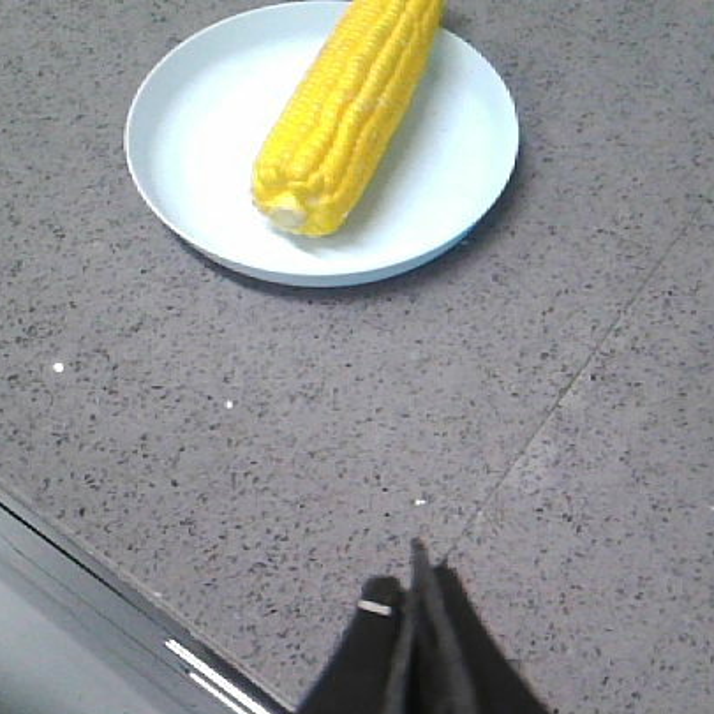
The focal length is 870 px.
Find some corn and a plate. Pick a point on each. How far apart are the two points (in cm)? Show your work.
Corn: pixel (328, 140), depth ≈ 36.2 cm
Plate: pixel (203, 113), depth ≈ 43.3 cm
Gap in the image plane ≈ 7.6 cm
Depth gap = 43.3 - 36.2 = 7.1 cm
Total distance = √(gap in the image plane² + depth gap²) = √(7.6² + 7.1²) = 10.4 cm
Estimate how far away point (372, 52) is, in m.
0.39
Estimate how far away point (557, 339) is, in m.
0.37
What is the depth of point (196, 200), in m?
0.41
